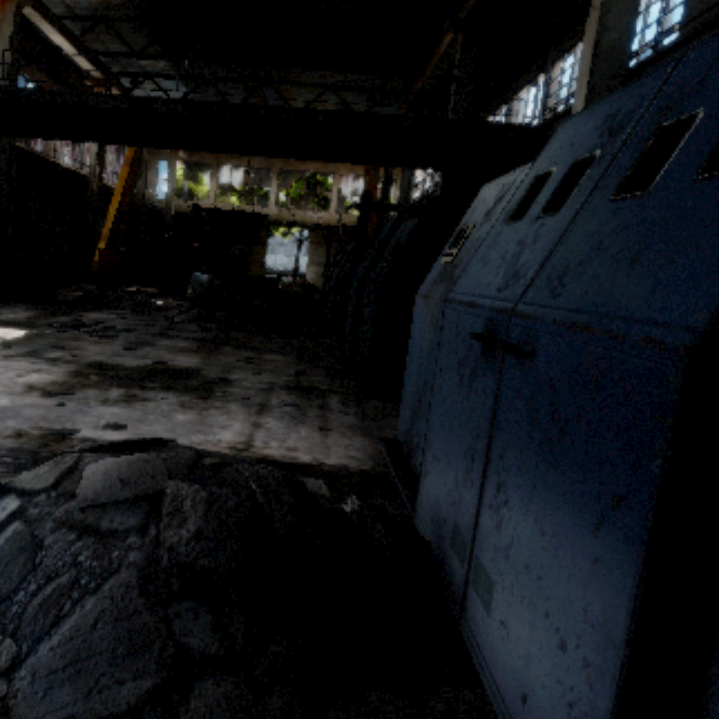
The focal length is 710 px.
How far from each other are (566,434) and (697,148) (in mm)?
696

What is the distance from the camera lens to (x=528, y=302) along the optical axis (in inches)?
88.3

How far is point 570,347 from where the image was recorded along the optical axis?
5.98ft

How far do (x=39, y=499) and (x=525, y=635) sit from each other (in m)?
1.44

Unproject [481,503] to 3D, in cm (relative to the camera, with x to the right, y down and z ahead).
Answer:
(37, 47, 239)

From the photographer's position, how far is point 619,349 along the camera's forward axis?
1.56 m

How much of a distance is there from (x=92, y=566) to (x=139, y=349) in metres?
6.75

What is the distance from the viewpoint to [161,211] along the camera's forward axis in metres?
43.7

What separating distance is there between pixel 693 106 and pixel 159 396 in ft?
14.7

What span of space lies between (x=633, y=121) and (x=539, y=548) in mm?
1325

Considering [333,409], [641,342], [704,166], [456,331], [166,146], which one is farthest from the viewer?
[166,146]

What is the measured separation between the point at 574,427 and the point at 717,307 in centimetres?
49

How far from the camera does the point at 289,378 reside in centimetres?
743

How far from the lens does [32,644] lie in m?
1.68

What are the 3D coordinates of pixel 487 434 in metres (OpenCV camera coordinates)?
(0.39, 0.25, 2.42)

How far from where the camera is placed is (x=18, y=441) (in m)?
3.82

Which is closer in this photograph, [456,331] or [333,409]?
[456,331]

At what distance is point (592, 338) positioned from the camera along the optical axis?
66.9 inches

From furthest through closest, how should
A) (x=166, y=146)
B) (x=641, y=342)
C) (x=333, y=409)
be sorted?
(x=166, y=146)
(x=333, y=409)
(x=641, y=342)

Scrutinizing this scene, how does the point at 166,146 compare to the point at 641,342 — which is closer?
the point at 641,342

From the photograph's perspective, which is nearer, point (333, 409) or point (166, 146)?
point (333, 409)

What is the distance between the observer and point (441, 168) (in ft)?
60.3

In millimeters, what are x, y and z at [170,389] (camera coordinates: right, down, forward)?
(-1647, 264, 5977)
